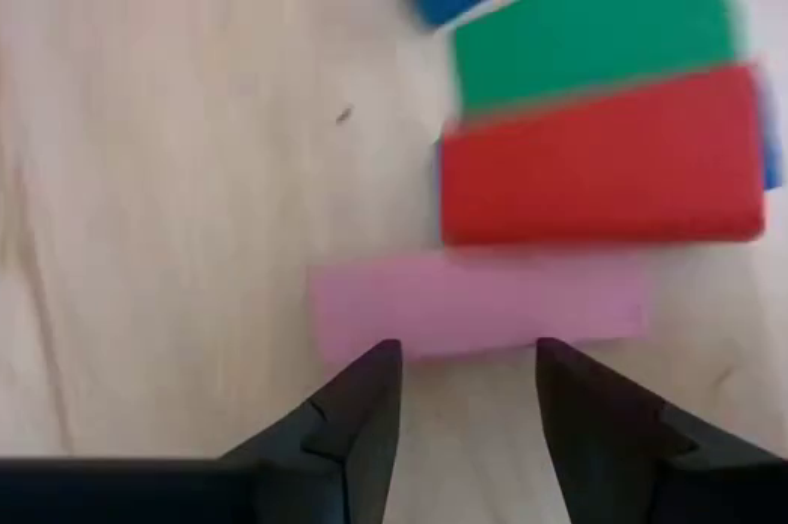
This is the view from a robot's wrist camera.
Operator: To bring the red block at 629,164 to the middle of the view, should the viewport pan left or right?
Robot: Right
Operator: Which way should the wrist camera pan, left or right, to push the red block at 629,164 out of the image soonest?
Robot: Left
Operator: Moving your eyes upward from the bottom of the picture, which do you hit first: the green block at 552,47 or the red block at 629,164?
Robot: The red block
